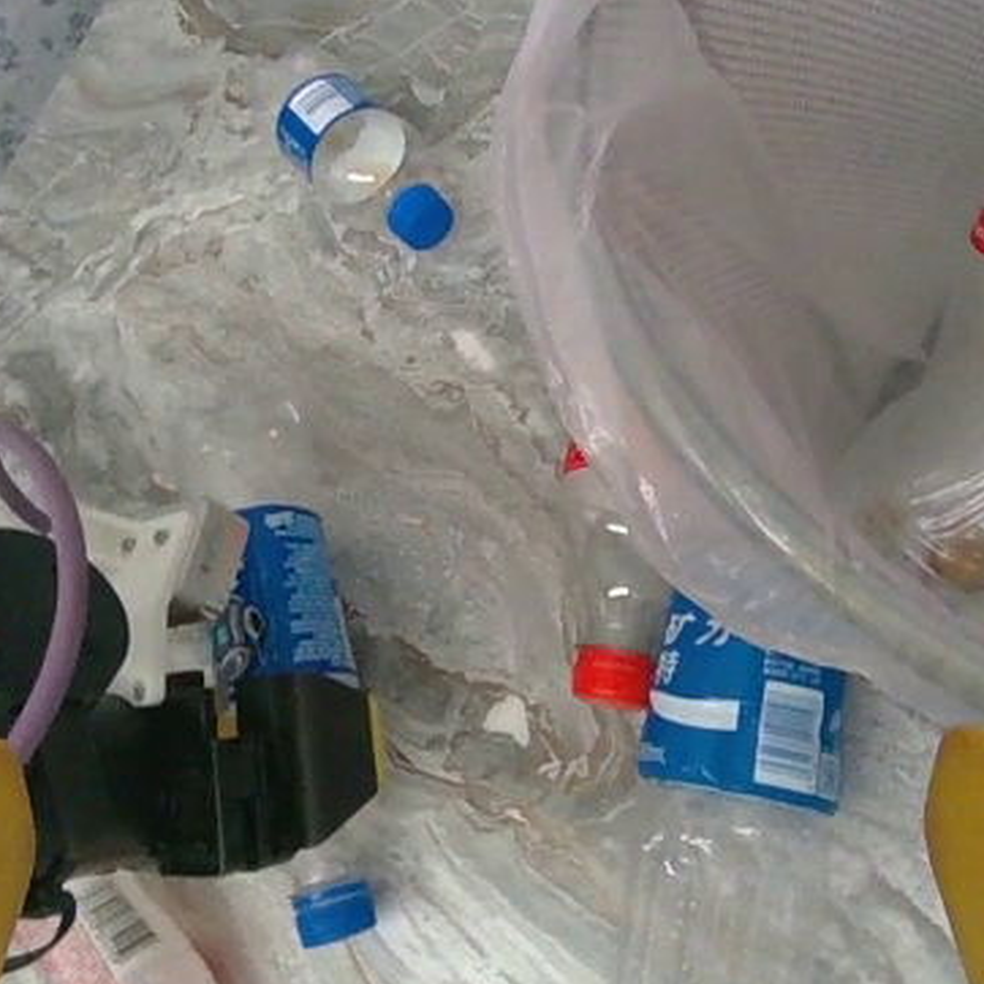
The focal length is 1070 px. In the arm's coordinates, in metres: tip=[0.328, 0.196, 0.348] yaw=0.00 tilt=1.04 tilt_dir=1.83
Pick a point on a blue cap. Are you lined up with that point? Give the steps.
Blue cap: pixel (335, 911)
Where the gripper would land if lowered straight down: (881, 948)
Gap right in the image ~ -0.195 m
Gap up in the image ~ 0.020 m
Image right, in the arm's axes = (cos(yaw), sin(yaw)) = (cos(0.00), sin(0.00)) = (1.000, 0.000)
Image up, in the arm's axes = (-sin(yaw), cos(yaw)) = (0.000, 1.000)
Move = gap right * image right + gap up * image up = -0.195 * (1.000, 0.000) + 0.020 * (0.000, 1.000) = (-0.195, 0.020) m
New position = tip + move = (0.328, 0.196) + (-0.195, 0.020) = (0.133, 0.216) m
Length of the move = sqrt((-0.195)**2 + 0.020**2) = 0.196 m
Lined up (within 0.02 m)? 0.196 >= 0.02, so no
